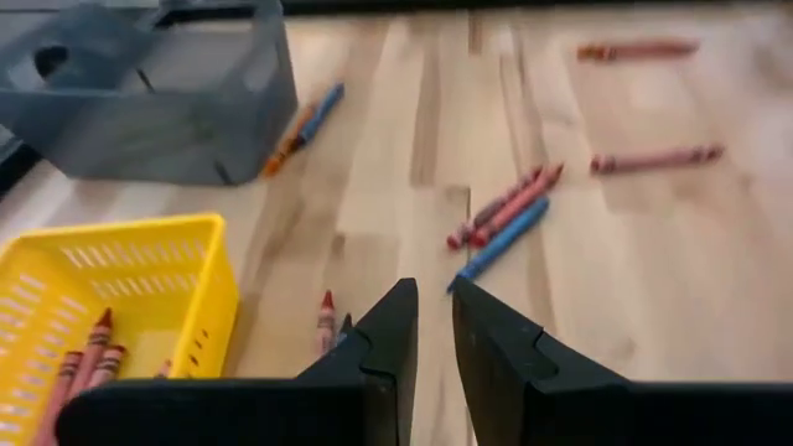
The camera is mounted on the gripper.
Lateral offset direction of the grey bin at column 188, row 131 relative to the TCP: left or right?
left

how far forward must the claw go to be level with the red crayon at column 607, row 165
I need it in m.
0.178 meters

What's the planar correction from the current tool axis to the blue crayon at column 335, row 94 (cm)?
6.9 centimeters to the left, then 4.4 centimeters up

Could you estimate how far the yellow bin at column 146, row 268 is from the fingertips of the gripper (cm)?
18.5 centimeters

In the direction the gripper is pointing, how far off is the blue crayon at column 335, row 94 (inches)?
10.9 inches

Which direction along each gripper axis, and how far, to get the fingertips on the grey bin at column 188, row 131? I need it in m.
0.148 meters to the left, then 0.025 meters up, then 0.168 meters forward

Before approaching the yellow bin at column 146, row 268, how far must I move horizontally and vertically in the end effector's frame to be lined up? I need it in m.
0.149 meters to the left, then 0.041 meters down

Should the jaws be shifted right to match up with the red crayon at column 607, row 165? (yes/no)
yes

